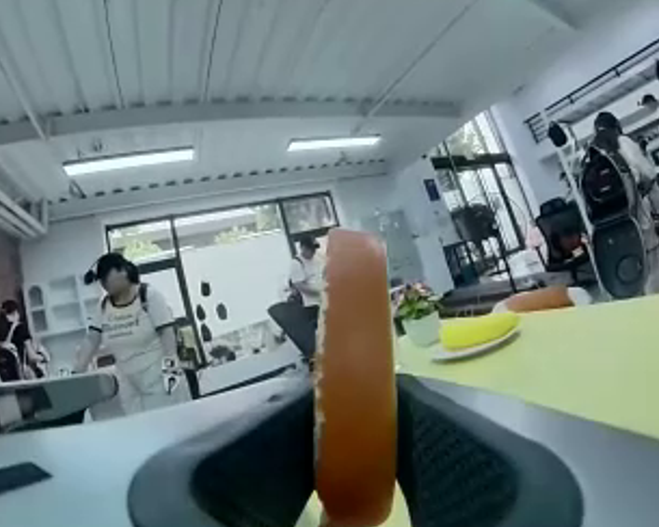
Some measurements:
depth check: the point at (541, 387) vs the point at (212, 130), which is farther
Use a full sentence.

Between the point at (541, 387) and the point at (212, 130), the one lying at greater depth is the point at (212, 130).

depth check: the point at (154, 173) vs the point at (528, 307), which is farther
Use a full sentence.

Between the point at (154, 173) and the point at (528, 307), the one lying at greater depth is the point at (154, 173).

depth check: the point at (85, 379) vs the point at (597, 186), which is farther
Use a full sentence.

Between the point at (85, 379) and the point at (597, 186), the one lying at greater depth is the point at (597, 186).

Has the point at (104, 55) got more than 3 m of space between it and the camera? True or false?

False.

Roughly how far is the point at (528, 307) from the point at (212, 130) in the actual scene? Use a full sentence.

The point at (528, 307) and the point at (212, 130) are 3.49 m apart.

